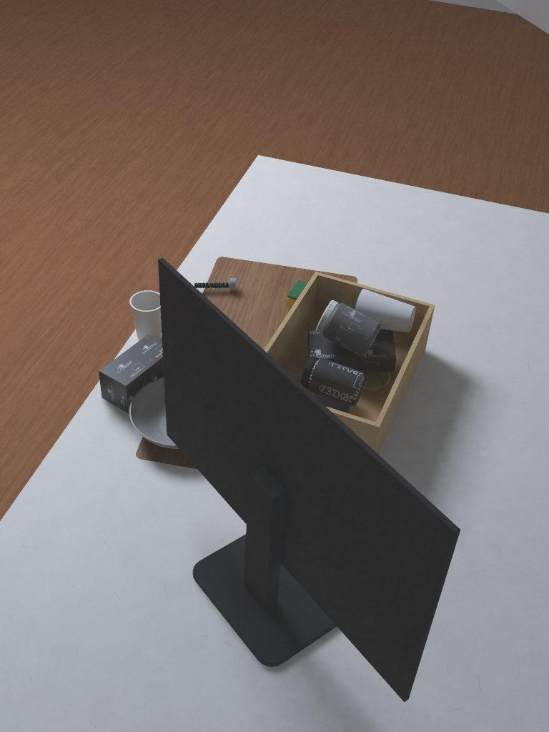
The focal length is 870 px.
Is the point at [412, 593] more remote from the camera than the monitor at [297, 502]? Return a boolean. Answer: false
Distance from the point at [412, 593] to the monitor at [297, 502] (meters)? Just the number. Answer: 0.22
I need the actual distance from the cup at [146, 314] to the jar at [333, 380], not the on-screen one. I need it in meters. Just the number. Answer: 0.42
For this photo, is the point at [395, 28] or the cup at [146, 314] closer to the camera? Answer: cup at [146, 314]
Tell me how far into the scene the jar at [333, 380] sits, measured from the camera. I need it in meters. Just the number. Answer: 1.61
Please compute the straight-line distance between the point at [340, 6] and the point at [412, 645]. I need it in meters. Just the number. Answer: 5.09
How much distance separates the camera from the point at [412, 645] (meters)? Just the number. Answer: 1.07
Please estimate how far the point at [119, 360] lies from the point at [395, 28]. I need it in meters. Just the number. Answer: 4.20
